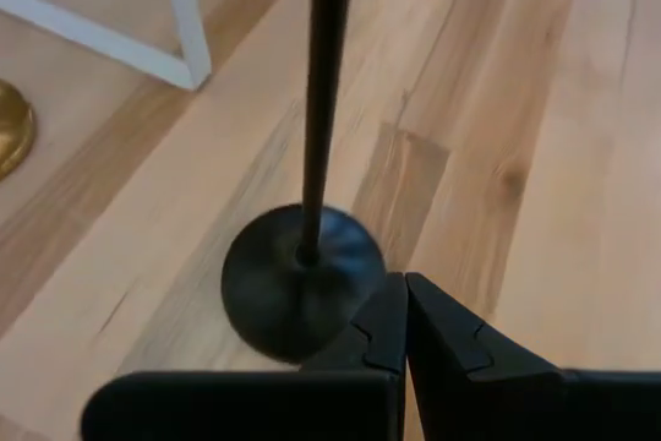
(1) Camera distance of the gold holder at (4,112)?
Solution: 16.8 cm.
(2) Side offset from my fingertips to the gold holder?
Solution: Left: 16.7 cm.
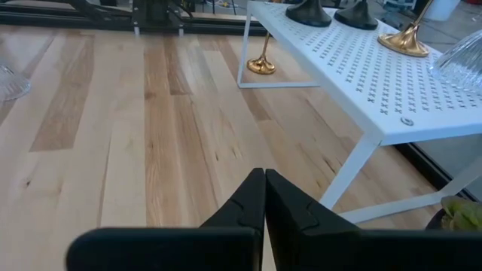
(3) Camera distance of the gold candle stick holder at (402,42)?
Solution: 31.3 cm.
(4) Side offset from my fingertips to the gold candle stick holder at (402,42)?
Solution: Right: 19.5 cm.
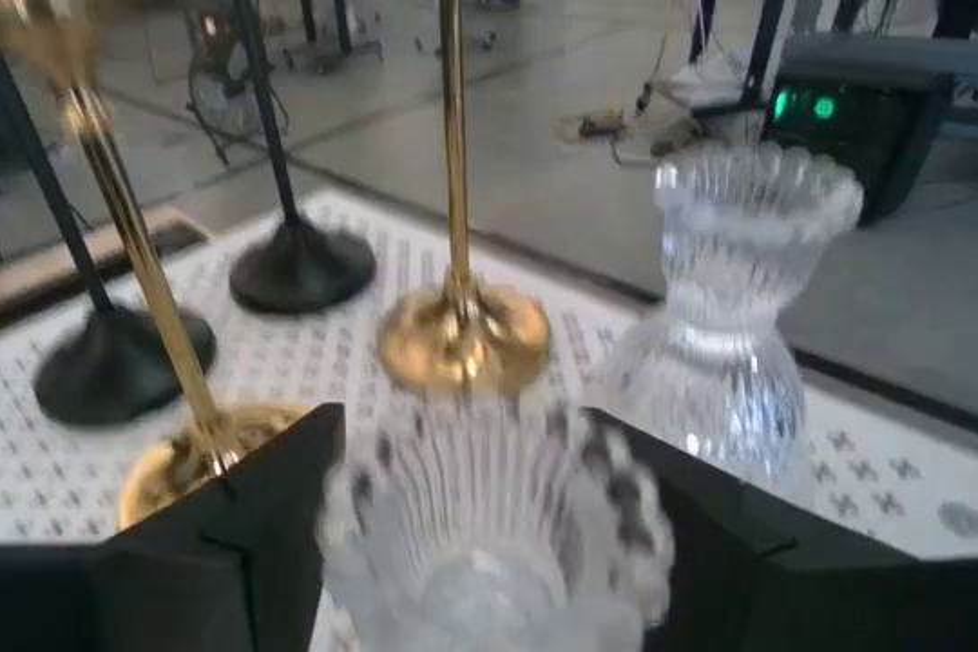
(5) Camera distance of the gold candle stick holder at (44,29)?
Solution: 10.1 cm.
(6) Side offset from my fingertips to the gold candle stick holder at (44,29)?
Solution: Left: 7.2 cm.
